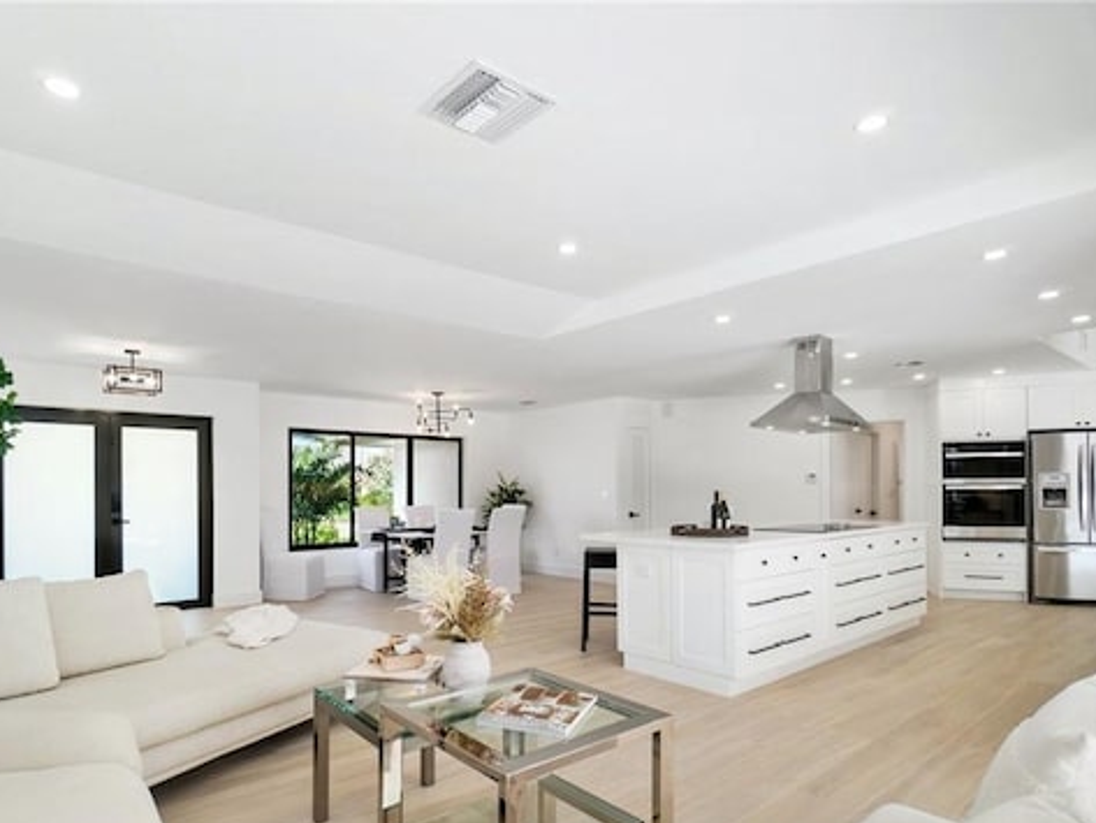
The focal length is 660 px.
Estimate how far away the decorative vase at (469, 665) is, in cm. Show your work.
Edges: (440, 669), (492, 669)
Actual span ≈ 17.9 cm
Apparent span = 492 - 440 = 52 px
Depth = focal length * actual span / apparent span = 660 * 17.9 / 52 = 227.2 cm
